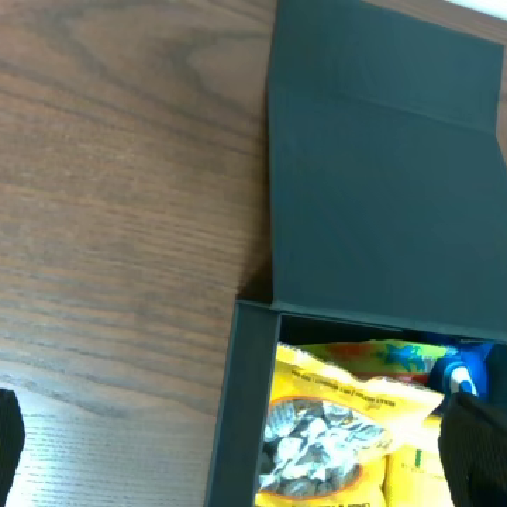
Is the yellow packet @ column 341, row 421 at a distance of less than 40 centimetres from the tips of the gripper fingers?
Yes
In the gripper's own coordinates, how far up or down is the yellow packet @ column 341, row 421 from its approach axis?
Down: 13.7 centimetres
